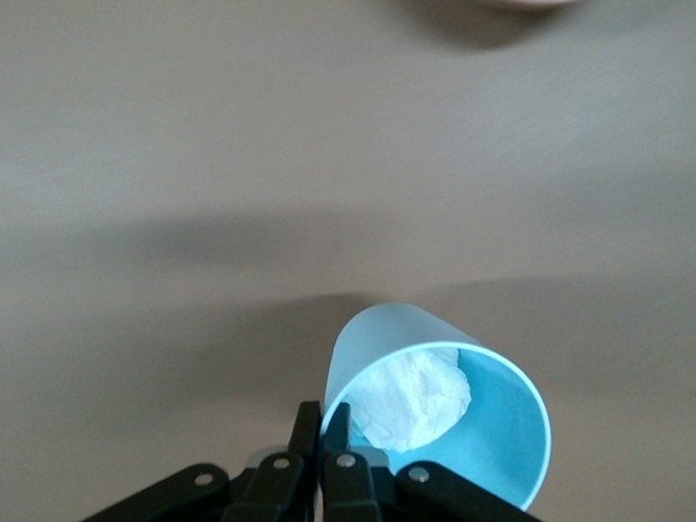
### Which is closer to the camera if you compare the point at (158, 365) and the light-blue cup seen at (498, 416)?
That would be the light-blue cup seen at (498, 416).

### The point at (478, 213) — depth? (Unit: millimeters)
Approximately 251 millimeters.

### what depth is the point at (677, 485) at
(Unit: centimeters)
About 27.7 centimeters from the camera.

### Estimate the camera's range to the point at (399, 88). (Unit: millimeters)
Its depth is about 239 millimeters.

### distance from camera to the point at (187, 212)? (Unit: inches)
Looks like 10.2 inches.

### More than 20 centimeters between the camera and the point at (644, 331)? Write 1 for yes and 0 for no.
1

